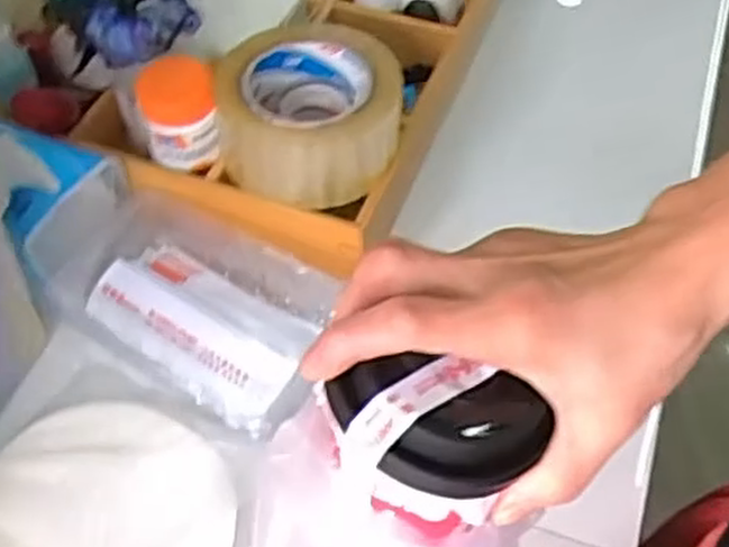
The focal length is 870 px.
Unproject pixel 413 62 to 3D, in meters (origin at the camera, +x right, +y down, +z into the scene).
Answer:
(0.039, -0.168, 0.698)

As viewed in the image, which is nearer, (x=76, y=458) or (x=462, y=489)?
(x=462, y=489)

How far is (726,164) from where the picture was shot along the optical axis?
13.45 inches

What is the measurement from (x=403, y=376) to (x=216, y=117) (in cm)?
30.9

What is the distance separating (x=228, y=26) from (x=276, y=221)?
0.20 meters

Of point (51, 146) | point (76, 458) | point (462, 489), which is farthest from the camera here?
point (51, 146)

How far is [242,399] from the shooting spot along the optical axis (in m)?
0.52

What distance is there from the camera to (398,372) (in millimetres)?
308

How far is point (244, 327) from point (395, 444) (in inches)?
10.31

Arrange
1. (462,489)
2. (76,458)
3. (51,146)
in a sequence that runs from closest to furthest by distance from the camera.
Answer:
(462,489)
(76,458)
(51,146)

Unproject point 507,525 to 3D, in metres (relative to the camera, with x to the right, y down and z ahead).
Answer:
(0.052, 0.092, 0.319)

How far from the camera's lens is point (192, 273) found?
580mm

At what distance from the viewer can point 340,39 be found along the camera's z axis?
584 mm

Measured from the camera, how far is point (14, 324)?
20.53 inches

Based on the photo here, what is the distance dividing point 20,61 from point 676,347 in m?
0.46

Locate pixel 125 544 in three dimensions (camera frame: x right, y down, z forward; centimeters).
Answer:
(-12.7, 14.4, 45.6)

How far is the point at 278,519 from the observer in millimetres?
329

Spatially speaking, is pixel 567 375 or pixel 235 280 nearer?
pixel 567 375

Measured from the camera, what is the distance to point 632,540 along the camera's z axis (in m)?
0.49

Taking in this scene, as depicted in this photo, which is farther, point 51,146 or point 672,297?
point 51,146

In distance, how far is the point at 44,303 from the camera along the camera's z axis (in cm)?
53.7

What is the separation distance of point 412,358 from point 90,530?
253 mm

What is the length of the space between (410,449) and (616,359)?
3.09 inches
